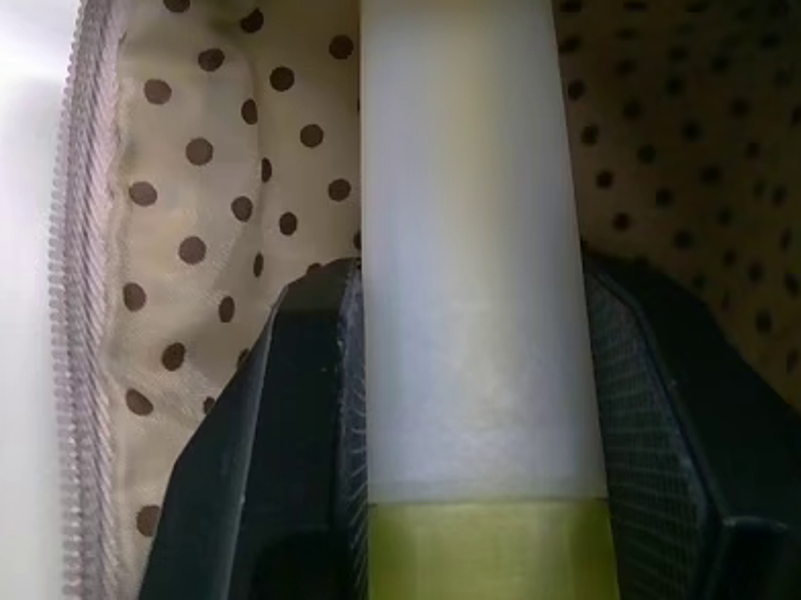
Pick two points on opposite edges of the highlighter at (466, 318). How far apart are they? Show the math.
Physical size ≈ 2.3 cm
Endpoints: (367, 320), (587, 317)
Size in the image = √((587 − 367)² + (320 − 317)²) = 220 px
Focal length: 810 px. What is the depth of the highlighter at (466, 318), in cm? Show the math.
Distance = focal length × physical size / size in the image = 810 × 2.3 / 220 = 8.5 cm
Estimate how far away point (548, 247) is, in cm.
8.5
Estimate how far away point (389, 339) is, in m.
0.08
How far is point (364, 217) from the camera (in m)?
0.09
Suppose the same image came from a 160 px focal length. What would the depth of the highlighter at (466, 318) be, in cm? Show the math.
Distance = focal length × physical size / size in the image = 160 × 2.3 / 220 = 1.7 cm
